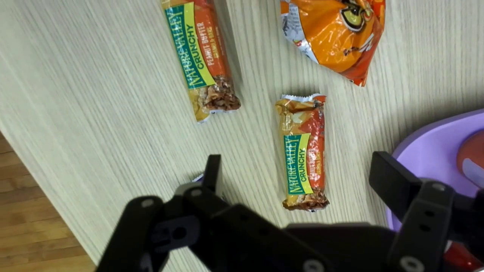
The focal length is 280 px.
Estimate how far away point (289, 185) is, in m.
0.272
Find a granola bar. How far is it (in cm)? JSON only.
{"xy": [304, 162], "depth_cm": 26.3}
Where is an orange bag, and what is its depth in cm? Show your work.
Position in the image: (337, 41)
Edge pixels: (293, 43), (378, 43)
Span in the image = 378 - 293 = 85 px
Physical span ≈ 6.2 cm
Depth = focal length · physical span / span in the image = 280 · 6.2 / 85 = 20.4 cm
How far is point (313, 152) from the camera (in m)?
0.260
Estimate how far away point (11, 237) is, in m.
1.352
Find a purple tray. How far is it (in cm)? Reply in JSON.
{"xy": [435, 151], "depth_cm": 27.6}
